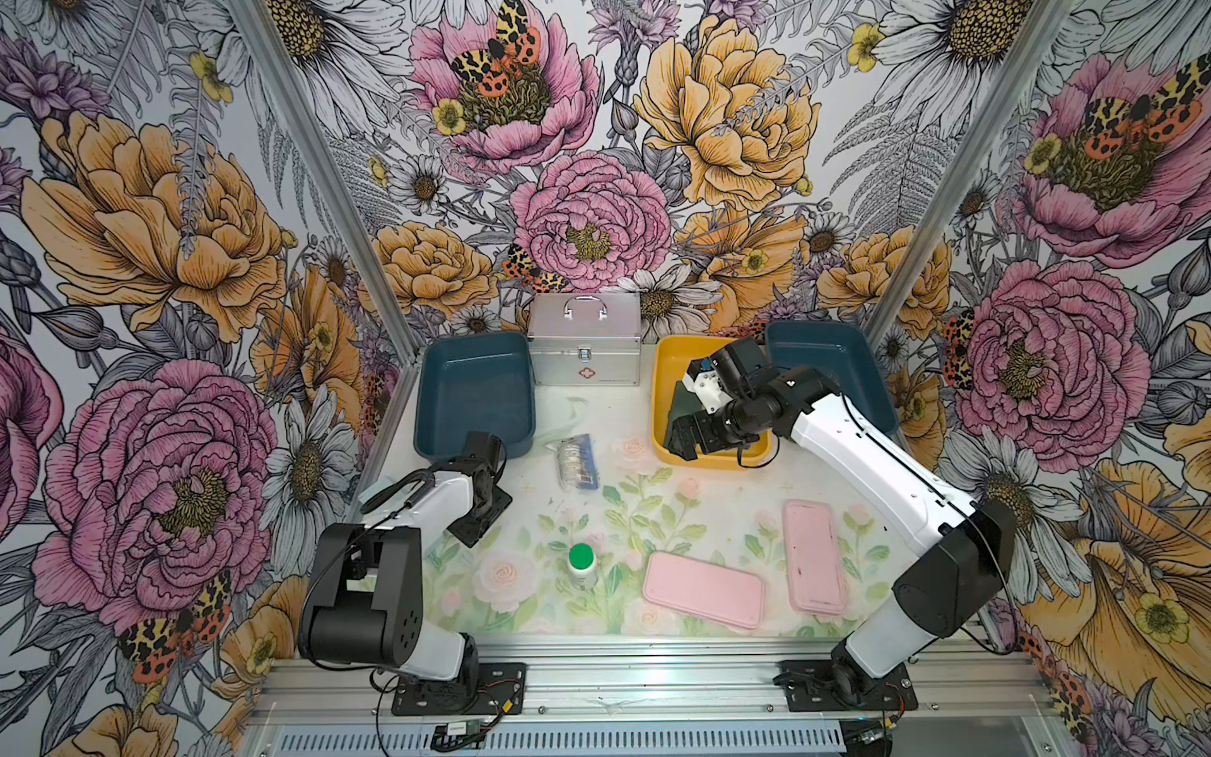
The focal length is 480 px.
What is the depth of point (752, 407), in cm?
59.6
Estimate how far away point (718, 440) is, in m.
0.72
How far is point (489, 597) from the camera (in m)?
0.85
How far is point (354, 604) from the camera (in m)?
0.45
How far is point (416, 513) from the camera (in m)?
0.53
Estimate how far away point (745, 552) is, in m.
0.90
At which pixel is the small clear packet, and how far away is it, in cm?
(576, 468), 98.4 cm
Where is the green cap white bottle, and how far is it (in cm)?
(582, 560), 79.1 cm
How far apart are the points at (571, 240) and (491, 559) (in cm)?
67.2
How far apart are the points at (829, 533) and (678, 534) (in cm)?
28.1
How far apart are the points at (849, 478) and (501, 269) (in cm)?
86.3
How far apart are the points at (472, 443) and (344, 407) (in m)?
0.40
